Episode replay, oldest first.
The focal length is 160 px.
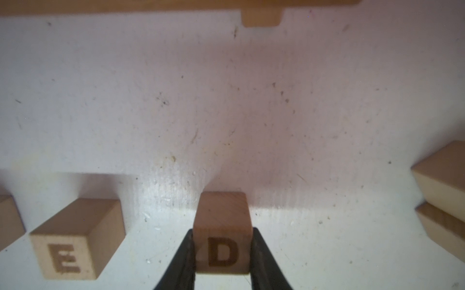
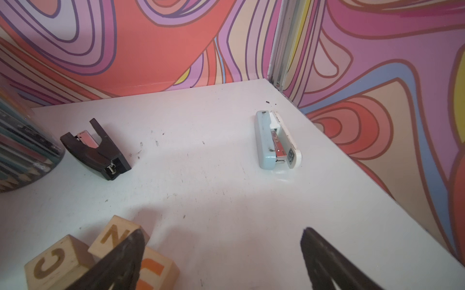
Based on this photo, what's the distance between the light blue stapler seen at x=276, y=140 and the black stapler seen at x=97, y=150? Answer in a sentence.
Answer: They're about 23.8 cm apart.
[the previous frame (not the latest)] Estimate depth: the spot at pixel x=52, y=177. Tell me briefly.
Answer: Approximately 10.6 cm.
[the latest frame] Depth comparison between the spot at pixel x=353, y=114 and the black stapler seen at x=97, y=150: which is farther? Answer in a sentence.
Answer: It's the spot at pixel x=353, y=114.
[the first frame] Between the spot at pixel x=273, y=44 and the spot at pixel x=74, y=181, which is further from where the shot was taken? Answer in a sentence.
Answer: The farther one is the spot at pixel x=74, y=181.
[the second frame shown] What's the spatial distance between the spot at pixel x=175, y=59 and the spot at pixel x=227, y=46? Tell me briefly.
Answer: Somewhere around 12.4 cm.
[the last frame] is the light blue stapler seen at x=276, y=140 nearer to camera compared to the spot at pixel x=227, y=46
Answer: Yes.
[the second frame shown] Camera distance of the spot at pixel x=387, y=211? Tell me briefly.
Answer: 19.2 cm, roughly.
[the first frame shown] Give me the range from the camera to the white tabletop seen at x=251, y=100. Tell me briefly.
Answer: Around 9.4 cm.
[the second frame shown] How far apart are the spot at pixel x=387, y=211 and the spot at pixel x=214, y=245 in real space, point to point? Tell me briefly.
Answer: Around 20.7 cm.
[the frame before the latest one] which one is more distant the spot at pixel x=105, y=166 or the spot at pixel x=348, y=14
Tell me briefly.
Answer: Farther: the spot at pixel x=105, y=166
